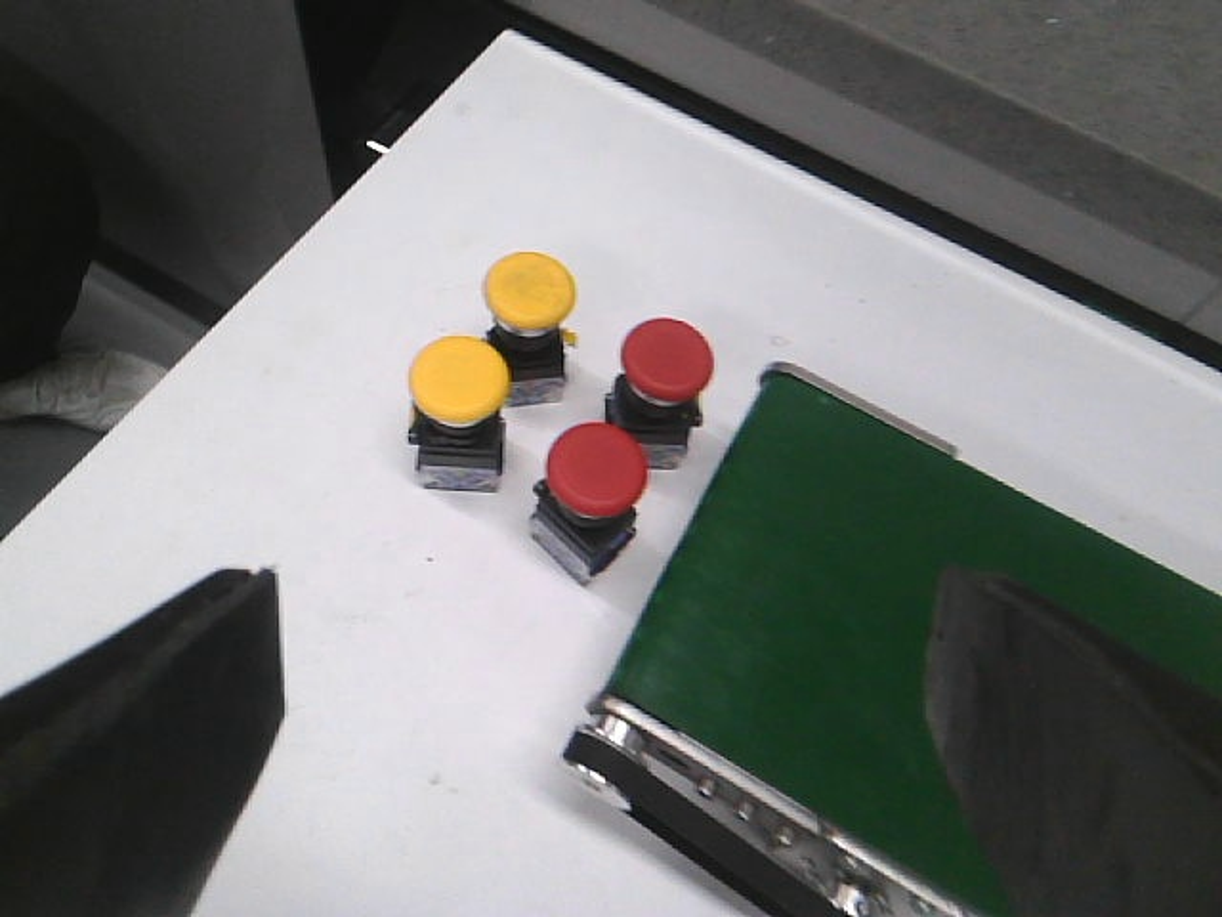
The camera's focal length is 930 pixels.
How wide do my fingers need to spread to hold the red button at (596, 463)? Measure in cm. 3.7
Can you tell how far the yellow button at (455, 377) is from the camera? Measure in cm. 35.3
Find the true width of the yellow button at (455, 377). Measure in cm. 3.7
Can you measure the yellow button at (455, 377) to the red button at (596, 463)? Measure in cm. 6.3
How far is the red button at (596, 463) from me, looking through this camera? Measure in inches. 13.6
